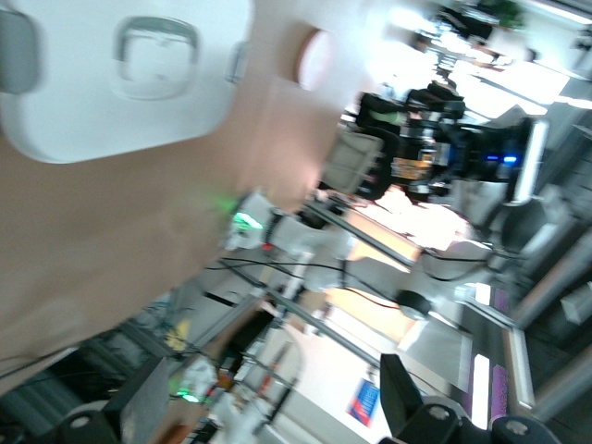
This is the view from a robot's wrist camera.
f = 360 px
Query: Tell me which of the box at (121, 83) and the surface at (327, 135) is more distant from the lens.
1. the surface at (327, 135) 2. the box at (121, 83)
Result: 1
Query: Between the surface at (244, 36) and the surface at (252, 247), which is nearer the lens?
1. the surface at (244, 36) 2. the surface at (252, 247)
Result: 1
Query: What's the distance to the surface at (36, 280) from the camera position?
1. 63.4 cm 2. 188.4 cm 3. 91.1 cm 4. 131.0 cm
Result: 1
Query: Is the surface at (410, 414) less than 4.5 cm out from the lens?
1. No 2. Yes
Result: 1
Query: depth from camera for the surface at (341, 67)
1. 136.9 cm 2. 96.6 cm 3. 194.2 cm 4. 68.1 cm
Result: 1
